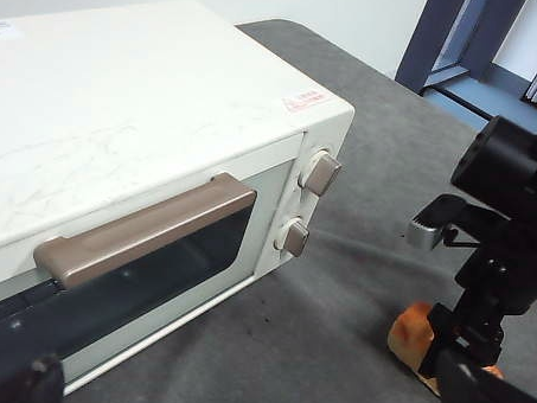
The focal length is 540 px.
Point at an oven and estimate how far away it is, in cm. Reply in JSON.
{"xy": [77, 134], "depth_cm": 32.4}
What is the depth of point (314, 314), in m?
0.551
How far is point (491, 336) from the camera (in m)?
0.444
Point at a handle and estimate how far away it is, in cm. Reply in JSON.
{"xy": [141, 228], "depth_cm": 29.8}
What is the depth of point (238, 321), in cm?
52.0
